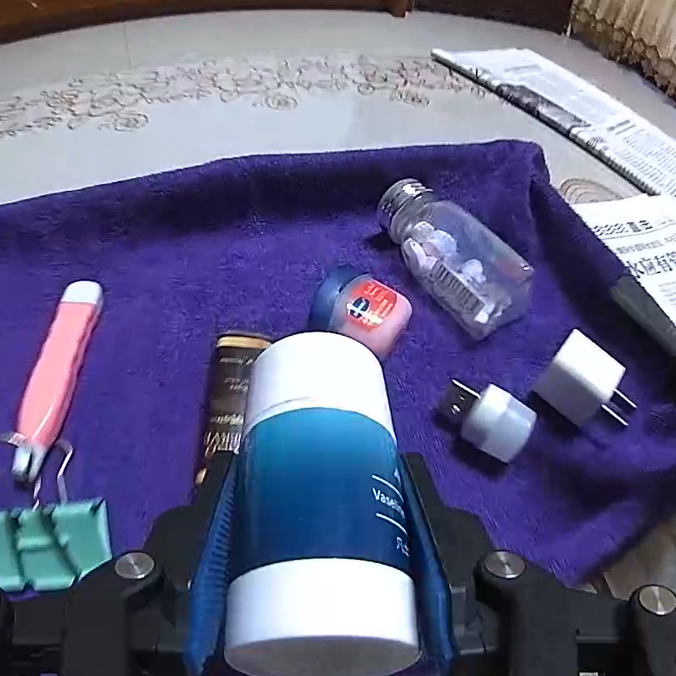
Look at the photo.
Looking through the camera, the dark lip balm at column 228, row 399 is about 18 centimetres away.
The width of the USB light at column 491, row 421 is 2 centimetres.
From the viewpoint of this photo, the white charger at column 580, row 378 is 19 centimetres away.
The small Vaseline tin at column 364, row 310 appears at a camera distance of 20 centimetres.
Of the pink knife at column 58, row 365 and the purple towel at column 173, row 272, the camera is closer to the pink knife.
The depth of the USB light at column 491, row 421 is 18 centimetres.
